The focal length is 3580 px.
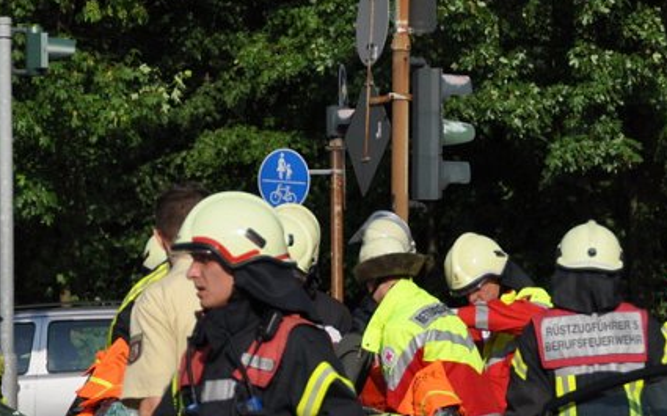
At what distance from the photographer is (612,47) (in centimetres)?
4404

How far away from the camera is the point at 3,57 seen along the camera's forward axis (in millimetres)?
30070

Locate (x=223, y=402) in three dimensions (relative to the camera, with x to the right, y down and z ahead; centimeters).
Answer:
(-30, 52, 963)

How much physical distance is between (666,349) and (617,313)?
90 cm

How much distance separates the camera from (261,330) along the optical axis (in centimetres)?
963

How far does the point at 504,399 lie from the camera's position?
18.4m

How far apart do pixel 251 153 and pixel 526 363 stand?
3227 centimetres

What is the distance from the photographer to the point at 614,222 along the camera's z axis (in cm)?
5052

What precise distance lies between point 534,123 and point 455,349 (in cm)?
2715

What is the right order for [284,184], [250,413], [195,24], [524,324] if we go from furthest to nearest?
[195,24] > [284,184] > [524,324] > [250,413]

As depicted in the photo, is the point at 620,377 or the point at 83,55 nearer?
the point at 620,377

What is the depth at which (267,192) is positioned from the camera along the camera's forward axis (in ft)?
109

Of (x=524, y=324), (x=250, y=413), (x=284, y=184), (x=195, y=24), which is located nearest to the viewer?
(x=250, y=413)

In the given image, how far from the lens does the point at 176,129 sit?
163 feet

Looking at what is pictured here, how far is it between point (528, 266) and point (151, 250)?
37207 mm

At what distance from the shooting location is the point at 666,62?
44059mm

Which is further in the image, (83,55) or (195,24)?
(195,24)

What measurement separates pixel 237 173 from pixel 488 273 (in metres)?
31.2

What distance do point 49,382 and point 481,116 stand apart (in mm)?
10014

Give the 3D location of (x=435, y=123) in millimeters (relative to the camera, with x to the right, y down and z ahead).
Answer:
(687, -570, 24130)

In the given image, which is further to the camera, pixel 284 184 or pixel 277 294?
pixel 284 184

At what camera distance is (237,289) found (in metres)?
9.77

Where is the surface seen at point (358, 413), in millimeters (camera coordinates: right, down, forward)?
(68, 558, 9713)
